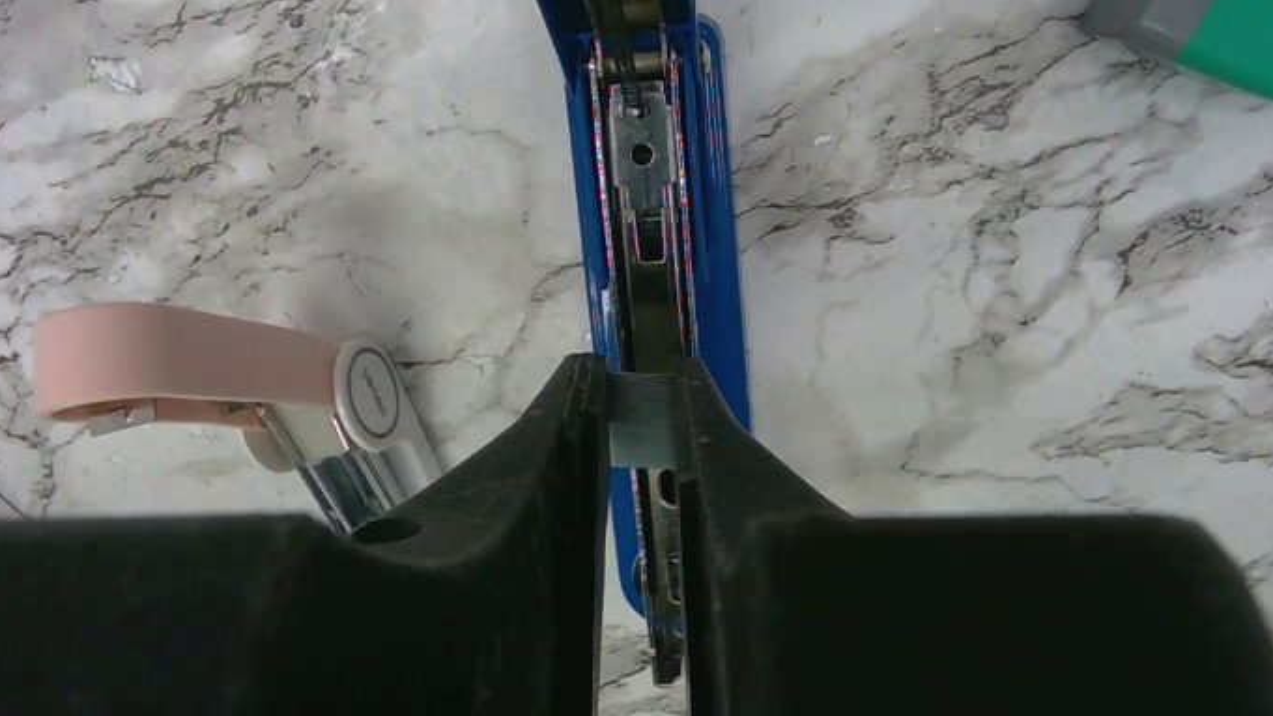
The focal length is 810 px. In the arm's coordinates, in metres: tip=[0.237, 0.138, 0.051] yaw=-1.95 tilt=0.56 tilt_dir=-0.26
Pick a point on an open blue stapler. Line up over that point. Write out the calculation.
Open blue stapler: at (707, 193)
Going straight down, the gripper lands at: (645, 361)
Error right in the image ≈ 0.011 m
Error up in the image ≈ 0.029 m
Image right, in the arm's axes = (cos(yaw), sin(yaw)) = (cos(-1.95), sin(-1.95)) = (-0.370, -0.929)
Image up, in the arm's axes = (-sin(yaw), cos(yaw)) = (0.929, -0.370)
Move = error right · image right + error up · image up = 0.011 · (-0.370, -0.929) + 0.029 · (0.929, -0.370) = (0.023, -0.021) m
Target = tip + move = (0.237, 0.138) + (0.023, -0.021) = (0.260, 0.117) m
Distance to move = √(0.023² + (-0.021)²) = 0.031 m
Already lined up (within 0.02 m)? 0.031 ≥ 0.02, so no
